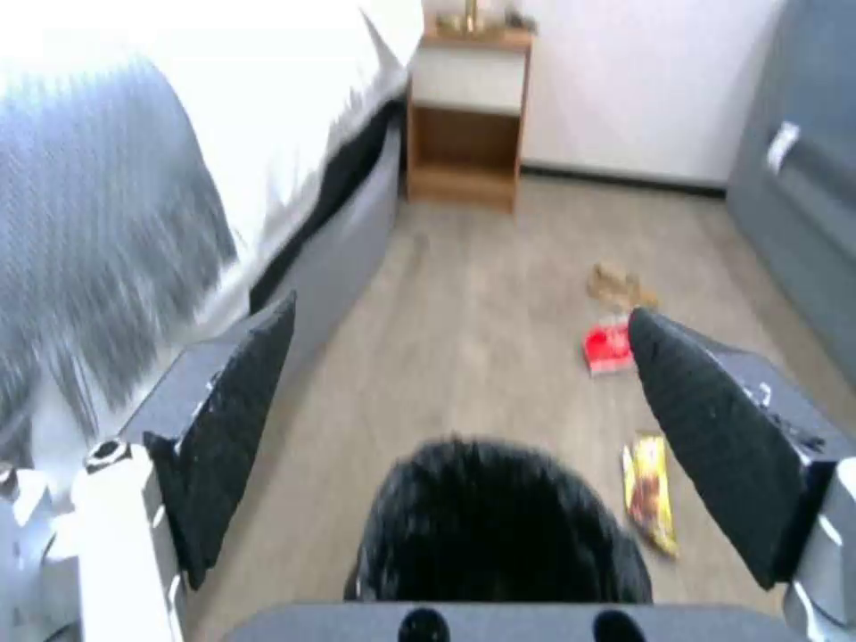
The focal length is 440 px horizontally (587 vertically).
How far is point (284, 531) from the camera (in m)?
0.70
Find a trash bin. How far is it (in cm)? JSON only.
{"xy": [495, 526], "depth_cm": 50.8}
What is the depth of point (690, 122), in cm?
162.4
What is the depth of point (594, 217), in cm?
158.2
